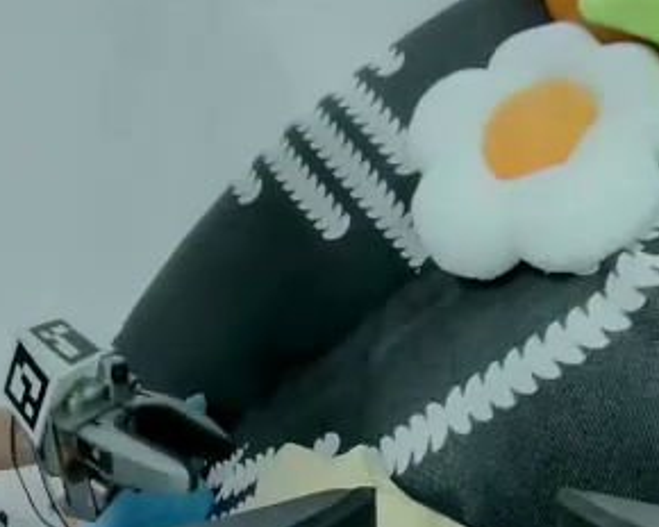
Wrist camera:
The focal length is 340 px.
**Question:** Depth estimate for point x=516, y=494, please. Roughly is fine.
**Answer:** Point x=516, y=494 sits about 14 cm away.

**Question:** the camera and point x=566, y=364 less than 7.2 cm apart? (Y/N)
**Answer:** N

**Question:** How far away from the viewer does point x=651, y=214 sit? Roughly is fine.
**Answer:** It's about 17 cm away.

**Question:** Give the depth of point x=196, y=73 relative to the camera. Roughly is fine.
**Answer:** It's about 54 cm away.

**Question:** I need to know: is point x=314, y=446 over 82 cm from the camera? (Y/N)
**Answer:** N

